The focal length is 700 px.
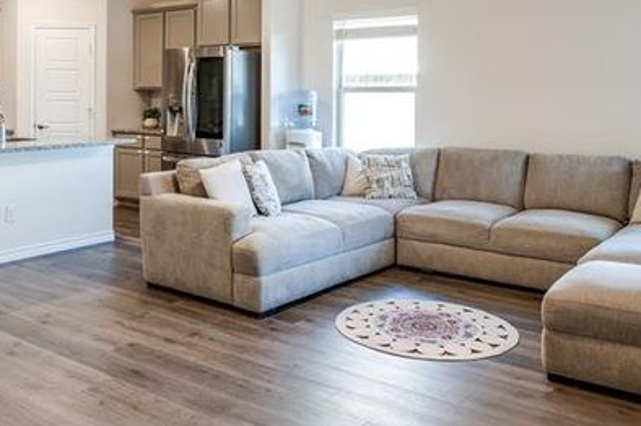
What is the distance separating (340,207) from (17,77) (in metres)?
4.13

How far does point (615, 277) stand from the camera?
11.1 ft

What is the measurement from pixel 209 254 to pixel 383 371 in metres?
1.37

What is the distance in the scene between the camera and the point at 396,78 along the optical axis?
21.0 feet

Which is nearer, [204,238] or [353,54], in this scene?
[204,238]

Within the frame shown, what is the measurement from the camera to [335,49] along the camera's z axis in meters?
6.65

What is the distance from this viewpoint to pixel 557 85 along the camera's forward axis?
566cm

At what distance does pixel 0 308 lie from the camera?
408 centimetres

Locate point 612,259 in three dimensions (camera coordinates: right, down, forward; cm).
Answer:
(154, 22, 398)

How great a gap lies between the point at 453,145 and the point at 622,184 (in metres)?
1.38

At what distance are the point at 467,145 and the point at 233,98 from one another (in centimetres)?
220

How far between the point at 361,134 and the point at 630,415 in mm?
3965

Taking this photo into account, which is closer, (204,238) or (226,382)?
(226,382)

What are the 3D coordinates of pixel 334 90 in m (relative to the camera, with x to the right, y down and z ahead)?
(0.12, -1.20, 6.70)

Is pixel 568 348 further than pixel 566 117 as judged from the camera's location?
No

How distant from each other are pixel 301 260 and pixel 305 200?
118 cm

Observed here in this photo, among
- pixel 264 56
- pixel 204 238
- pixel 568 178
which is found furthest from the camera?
pixel 264 56

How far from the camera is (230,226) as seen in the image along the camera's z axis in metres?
4.19

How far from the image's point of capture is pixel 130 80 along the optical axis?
7662mm

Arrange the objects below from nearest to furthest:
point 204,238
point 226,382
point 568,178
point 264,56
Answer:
point 226,382 < point 204,238 < point 568,178 < point 264,56

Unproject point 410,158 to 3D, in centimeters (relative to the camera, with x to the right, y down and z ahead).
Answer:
(75, -48, 600)

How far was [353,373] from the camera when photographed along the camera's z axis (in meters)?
3.40

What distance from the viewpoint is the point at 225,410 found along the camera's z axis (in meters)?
2.96
